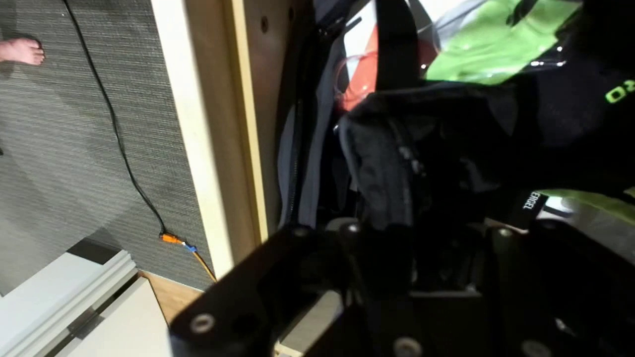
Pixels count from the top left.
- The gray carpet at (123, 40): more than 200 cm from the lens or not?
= No
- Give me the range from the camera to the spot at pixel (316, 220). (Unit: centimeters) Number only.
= 25.3
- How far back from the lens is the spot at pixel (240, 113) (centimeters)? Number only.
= 22.1
